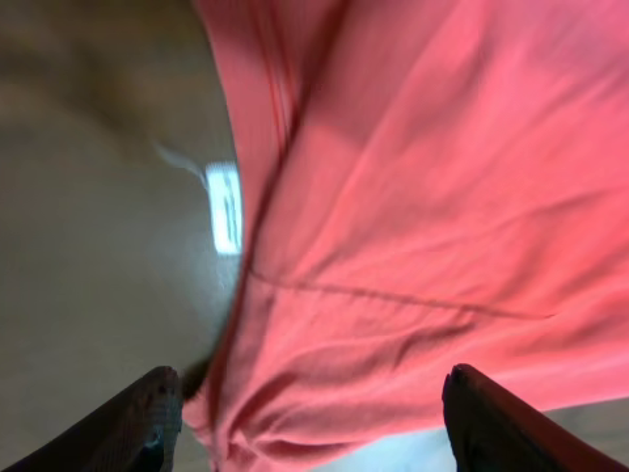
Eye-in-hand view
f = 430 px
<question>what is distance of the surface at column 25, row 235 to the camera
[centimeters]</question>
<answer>14.7</answer>
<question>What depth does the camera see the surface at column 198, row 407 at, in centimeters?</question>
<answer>18.8</answer>
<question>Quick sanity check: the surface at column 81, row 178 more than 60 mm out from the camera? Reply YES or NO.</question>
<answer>YES.</answer>
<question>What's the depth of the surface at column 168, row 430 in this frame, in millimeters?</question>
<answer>88</answer>
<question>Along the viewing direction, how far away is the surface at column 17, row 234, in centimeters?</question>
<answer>14.6</answer>
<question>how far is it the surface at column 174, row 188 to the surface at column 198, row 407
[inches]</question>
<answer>4.0</answer>
